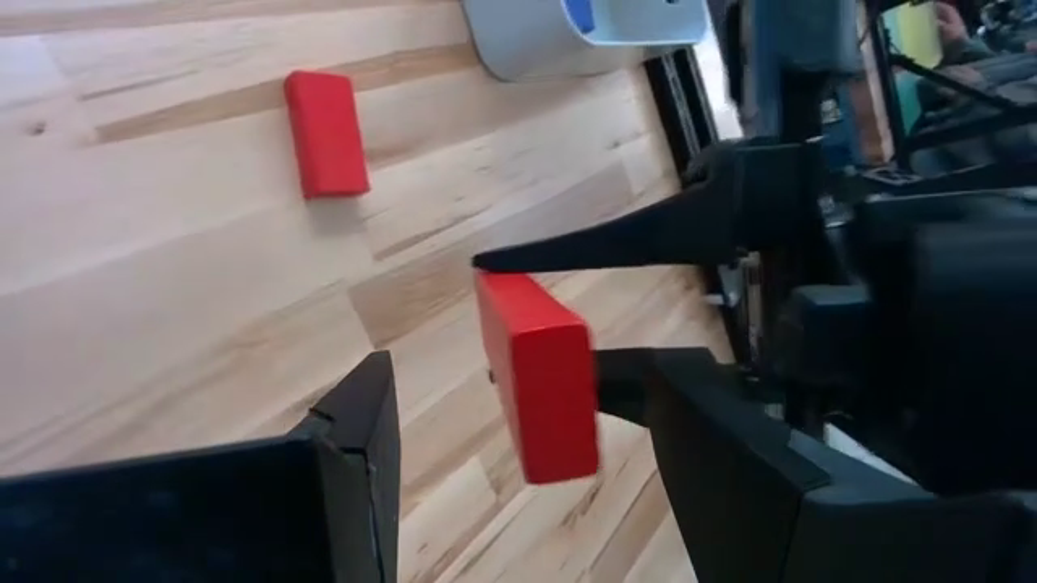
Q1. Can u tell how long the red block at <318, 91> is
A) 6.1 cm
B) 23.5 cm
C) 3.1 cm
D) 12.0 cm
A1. A) 6.1 cm

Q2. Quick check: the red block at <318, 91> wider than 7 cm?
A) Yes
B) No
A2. B) No

